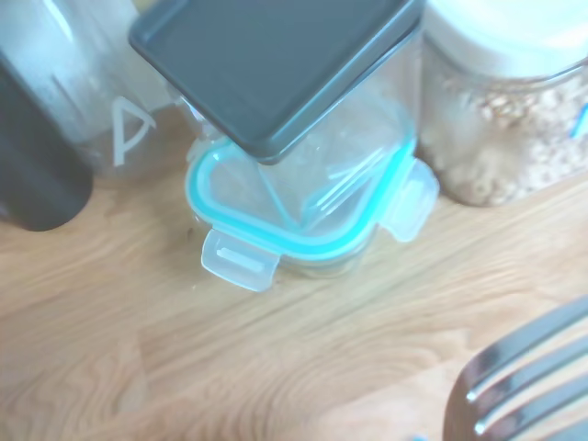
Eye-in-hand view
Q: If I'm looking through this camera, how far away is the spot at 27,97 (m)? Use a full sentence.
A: In this image, the depth of the spot at 27,97 is roughly 0.389 m.
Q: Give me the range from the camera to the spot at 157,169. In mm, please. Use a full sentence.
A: The spot at 157,169 lies at roughly 459 mm from the camera.
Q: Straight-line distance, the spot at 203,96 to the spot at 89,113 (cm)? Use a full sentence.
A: The segment joining the spot at 203,96 and the spot at 89,113 has a length of 22.7 cm.
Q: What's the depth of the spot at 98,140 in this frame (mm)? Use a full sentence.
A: The depth of the spot at 98,140 is 459 mm.
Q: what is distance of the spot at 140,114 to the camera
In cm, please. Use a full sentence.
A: The distance between the lens and the spot at 140,114 is 43.0 cm.
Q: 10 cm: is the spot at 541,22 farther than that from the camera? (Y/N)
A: Y
